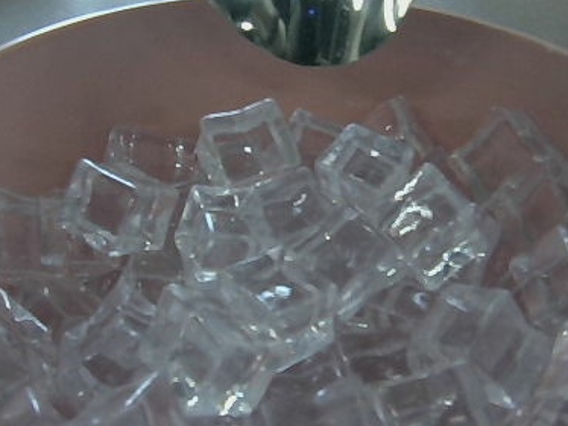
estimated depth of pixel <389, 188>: 226 mm
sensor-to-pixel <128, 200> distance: 229 mm
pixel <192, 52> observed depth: 249 mm
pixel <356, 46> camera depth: 234 mm
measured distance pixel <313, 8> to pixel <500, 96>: 68 mm
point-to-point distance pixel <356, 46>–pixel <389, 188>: 49 mm
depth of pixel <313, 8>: 218 mm
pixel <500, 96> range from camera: 232 mm
